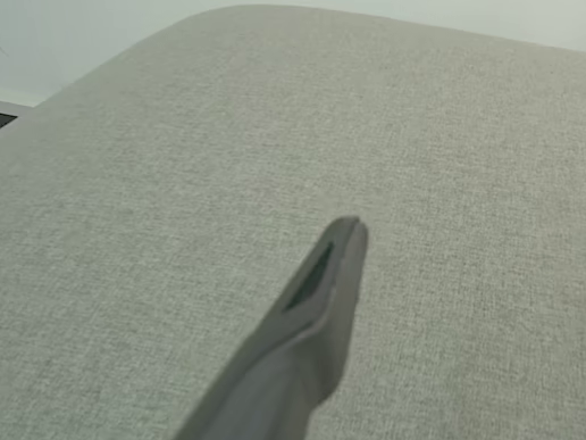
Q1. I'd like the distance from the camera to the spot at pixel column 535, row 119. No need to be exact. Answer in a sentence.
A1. The depth is 12 in.

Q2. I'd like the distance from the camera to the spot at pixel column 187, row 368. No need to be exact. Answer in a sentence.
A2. The depth is 8 in.

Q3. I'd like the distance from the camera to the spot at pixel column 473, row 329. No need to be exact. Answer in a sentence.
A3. The depth is 8 in.

